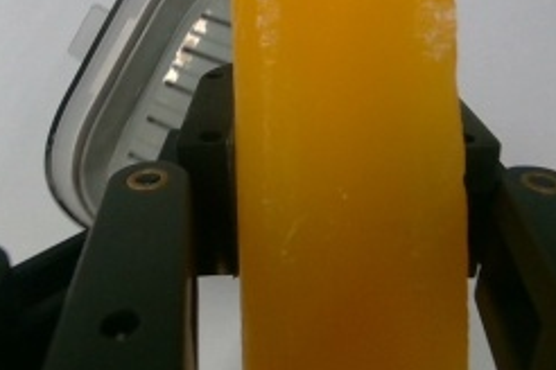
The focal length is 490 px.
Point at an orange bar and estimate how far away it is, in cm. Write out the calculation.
Pixel: (353, 217)
Opposite edges: (235, 120), (457, 114)
Size in the image = sqrt((457 - 235)^2 + (120 - 114)^2) = 222 px
Actual size ≈ 3.4 cm
Depth = focal length * actual size / size in the image = 490 * 3.4 / 222 = 7.5 cm
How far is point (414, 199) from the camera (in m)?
0.07
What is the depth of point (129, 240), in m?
0.06
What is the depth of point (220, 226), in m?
0.09
